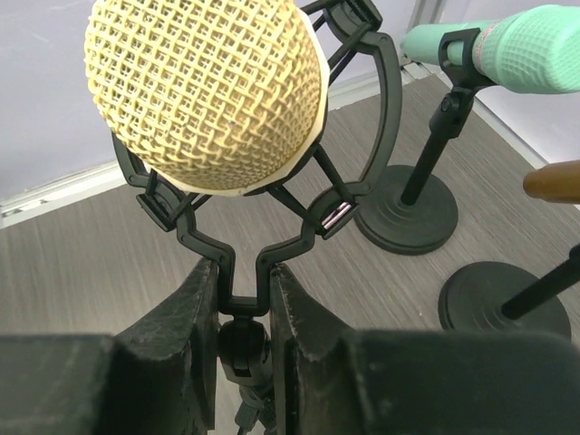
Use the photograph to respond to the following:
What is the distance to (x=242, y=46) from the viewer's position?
79 mm

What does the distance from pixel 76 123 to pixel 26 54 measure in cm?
10.2

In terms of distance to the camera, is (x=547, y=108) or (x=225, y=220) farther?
(x=547, y=108)

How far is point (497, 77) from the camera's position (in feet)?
0.782

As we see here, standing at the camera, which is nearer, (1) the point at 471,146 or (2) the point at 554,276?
(2) the point at 554,276

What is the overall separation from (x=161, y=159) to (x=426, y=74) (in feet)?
1.938

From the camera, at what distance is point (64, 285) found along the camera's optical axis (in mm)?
391

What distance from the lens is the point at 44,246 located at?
413 mm

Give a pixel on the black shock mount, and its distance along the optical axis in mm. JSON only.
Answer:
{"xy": [329, 216], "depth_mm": 124}

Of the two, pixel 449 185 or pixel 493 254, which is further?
pixel 449 185

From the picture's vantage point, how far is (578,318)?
392 millimetres

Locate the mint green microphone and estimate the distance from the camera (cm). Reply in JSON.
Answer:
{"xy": [527, 41], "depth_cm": 21.1}

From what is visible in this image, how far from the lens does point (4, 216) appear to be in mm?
458

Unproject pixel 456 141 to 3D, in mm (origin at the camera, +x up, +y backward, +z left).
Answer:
(94, -509, -206)

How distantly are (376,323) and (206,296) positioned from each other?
31.1 centimetres

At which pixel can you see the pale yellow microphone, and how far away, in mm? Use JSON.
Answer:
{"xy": [207, 90], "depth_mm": 79}

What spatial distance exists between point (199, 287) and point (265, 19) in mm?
70

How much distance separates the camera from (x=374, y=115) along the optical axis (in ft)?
1.747

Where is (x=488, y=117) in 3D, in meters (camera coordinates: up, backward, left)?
(0.132, -0.541, -0.260)

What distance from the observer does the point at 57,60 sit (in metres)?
0.398

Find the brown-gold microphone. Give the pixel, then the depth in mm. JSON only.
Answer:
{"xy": [568, 178], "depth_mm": 282}
